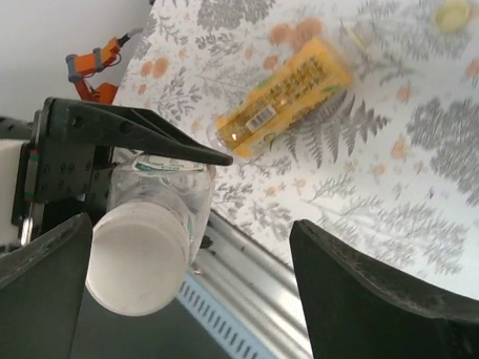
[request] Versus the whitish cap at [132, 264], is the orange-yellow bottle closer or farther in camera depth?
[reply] farther
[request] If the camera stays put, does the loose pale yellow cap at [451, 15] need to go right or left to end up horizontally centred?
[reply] left
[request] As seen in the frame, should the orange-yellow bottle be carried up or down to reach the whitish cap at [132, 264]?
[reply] down
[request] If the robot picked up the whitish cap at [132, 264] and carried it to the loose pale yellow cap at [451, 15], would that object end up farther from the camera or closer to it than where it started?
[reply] farther
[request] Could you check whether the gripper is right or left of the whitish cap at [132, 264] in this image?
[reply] right
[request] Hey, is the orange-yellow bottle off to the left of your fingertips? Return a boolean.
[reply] false
